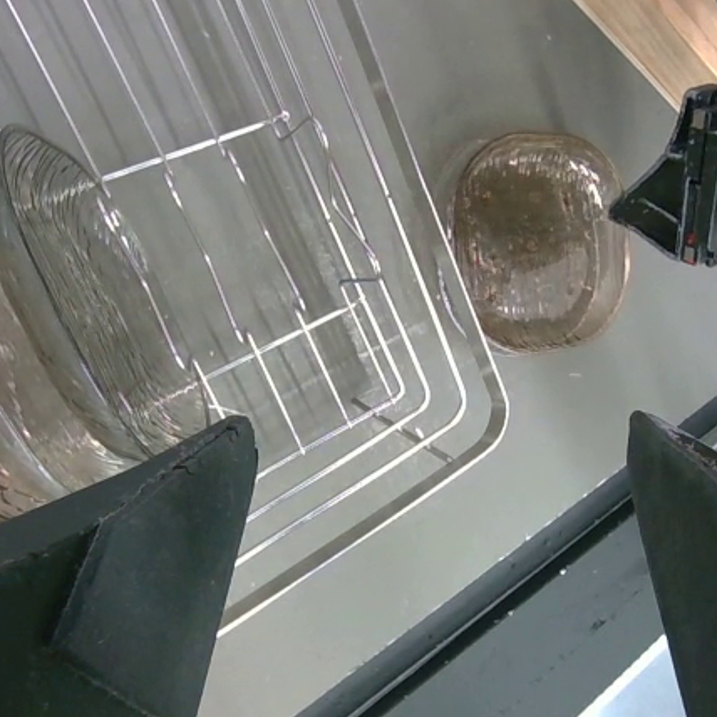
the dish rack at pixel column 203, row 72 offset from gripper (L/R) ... 12.9 cm left.
